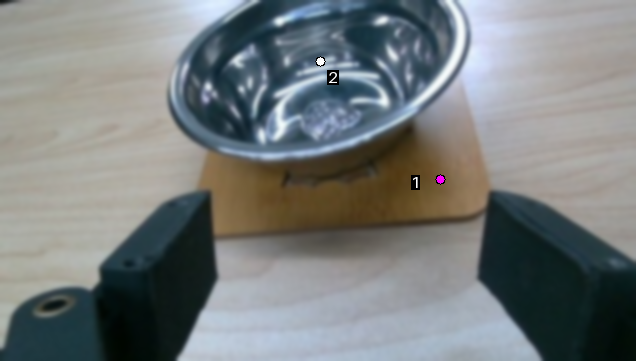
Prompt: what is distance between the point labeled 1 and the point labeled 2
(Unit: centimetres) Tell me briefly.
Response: Best guess: 10 centimeters.

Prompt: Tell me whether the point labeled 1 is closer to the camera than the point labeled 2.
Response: yes

